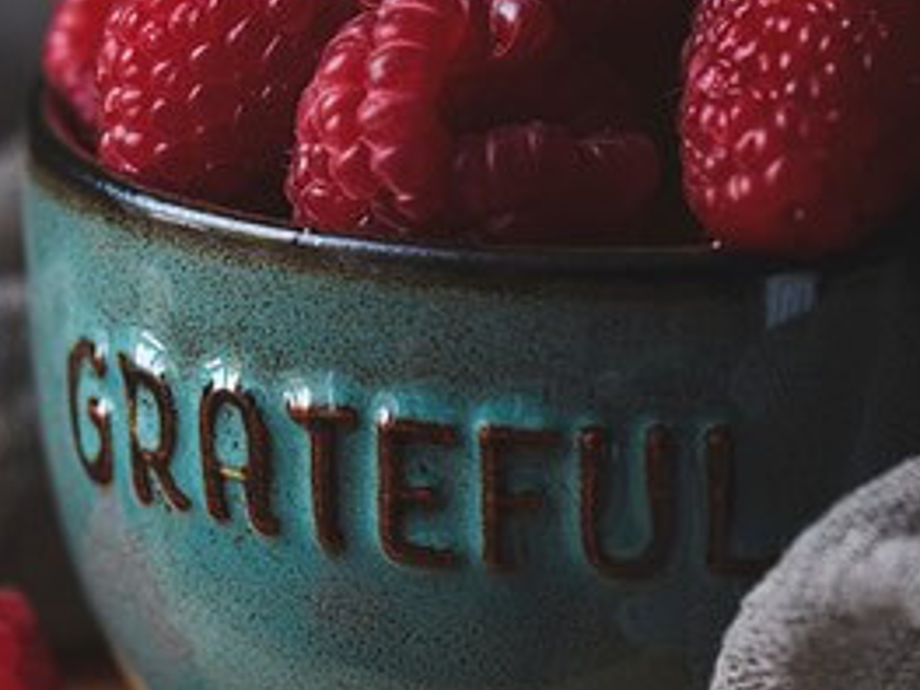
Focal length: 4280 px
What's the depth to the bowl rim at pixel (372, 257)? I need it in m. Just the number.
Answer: 0.347
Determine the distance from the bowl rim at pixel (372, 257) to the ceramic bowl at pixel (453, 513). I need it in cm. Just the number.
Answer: 2.3
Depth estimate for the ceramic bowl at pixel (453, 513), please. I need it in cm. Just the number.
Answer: 35.4
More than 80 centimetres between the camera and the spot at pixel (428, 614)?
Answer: no
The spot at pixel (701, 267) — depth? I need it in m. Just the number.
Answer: 0.342
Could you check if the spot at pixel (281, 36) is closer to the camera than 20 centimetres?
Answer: no
